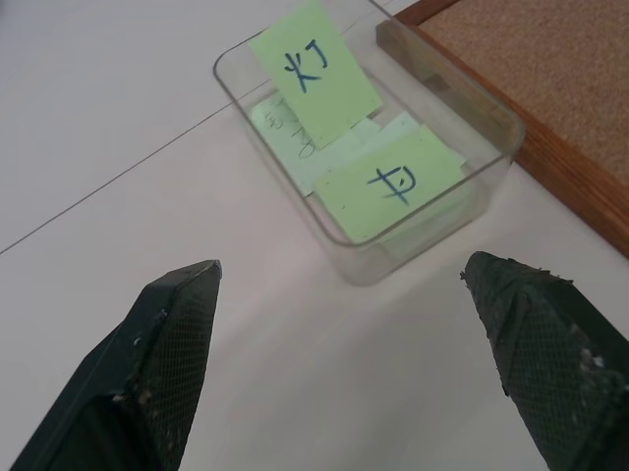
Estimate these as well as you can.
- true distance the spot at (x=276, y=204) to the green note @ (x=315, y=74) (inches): 3.5
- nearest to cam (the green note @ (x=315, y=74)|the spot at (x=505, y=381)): spot at (x=505, y=381)
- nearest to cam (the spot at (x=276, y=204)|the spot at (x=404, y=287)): spot at (x=404, y=287)
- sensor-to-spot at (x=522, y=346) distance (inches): 3.0
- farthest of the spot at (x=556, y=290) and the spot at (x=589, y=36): spot at (x=589, y=36)
